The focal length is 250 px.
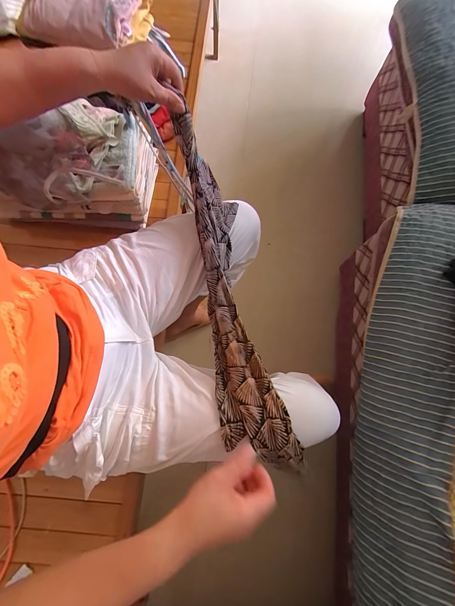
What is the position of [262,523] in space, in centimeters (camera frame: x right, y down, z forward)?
(11.3, 71.5, 80.1)

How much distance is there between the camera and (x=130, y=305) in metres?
0.421

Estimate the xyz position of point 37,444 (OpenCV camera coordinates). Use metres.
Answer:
(-0.228, 0.170, 0.296)

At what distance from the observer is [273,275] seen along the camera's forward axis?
4.100 feet

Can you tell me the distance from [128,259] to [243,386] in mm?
283

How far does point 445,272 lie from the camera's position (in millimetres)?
470

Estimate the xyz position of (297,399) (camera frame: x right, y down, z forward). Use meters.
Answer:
(0.107, 0.147, 0.375)

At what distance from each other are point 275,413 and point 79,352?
0.279m

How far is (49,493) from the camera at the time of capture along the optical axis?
44.3 cm

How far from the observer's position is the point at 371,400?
0.487m

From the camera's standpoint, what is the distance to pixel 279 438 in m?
0.345

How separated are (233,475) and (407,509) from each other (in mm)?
350

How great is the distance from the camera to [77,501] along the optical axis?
1.453 ft

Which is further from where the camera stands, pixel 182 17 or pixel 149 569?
pixel 182 17

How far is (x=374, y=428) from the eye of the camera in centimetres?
46.9

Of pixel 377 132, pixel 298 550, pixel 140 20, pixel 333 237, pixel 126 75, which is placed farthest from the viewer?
pixel 333 237

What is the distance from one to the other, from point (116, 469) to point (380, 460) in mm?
452

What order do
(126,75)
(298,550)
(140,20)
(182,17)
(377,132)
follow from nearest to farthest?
(126,75)
(140,20)
(182,17)
(298,550)
(377,132)

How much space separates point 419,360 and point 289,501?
666 mm

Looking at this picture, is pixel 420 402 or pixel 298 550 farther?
pixel 298 550

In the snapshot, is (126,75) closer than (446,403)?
Yes

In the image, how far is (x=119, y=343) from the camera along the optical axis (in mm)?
365

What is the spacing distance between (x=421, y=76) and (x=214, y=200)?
71.5 cm
